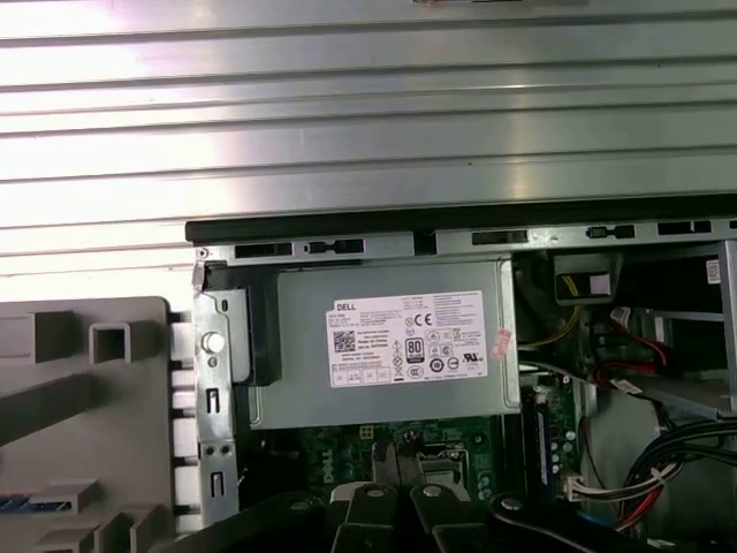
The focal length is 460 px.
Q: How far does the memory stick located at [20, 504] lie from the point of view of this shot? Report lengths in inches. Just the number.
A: 13.6
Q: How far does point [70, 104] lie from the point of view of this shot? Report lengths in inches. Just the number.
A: 15.0
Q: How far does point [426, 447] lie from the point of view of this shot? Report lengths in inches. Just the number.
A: 14.2
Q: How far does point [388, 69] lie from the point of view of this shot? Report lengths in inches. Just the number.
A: 15.2
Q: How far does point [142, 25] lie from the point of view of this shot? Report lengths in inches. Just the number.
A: 15.1
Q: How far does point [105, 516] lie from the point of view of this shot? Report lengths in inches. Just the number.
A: 14.4
